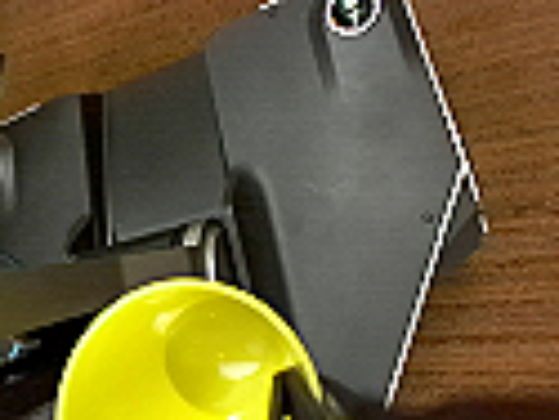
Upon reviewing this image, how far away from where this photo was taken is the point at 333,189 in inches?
16.61

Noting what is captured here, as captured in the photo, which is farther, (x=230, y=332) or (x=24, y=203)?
(x=24, y=203)

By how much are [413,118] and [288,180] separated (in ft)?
0.461

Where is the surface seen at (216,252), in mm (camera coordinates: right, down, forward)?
(-57, 38, 361)

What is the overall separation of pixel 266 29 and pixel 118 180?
27.5 cm

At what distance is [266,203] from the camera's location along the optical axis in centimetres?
43.4

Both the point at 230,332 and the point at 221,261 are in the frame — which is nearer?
the point at 230,332

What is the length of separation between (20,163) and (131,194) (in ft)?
0.599

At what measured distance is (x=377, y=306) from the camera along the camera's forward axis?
38.7 cm

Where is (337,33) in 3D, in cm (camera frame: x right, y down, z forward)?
(6.3, -19.5, 45.2)

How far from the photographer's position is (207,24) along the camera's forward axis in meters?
0.593

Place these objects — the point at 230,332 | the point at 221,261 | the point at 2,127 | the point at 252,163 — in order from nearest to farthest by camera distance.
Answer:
the point at 230,332, the point at 221,261, the point at 252,163, the point at 2,127

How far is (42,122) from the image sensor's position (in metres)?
0.554

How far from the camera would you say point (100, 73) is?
65.7 cm

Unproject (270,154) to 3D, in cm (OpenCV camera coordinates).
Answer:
(-1.0, -6.2, 44.7)

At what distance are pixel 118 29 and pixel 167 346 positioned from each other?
66.8 cm

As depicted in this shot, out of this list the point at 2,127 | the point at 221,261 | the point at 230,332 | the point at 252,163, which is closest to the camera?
the point at 230,332

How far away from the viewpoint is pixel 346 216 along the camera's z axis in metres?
0.412

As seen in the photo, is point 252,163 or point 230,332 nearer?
point 230,332

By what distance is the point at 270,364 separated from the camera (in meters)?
0.151

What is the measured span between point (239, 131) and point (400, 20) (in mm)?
207

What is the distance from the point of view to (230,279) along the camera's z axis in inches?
14.86

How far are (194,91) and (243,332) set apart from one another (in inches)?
17.67
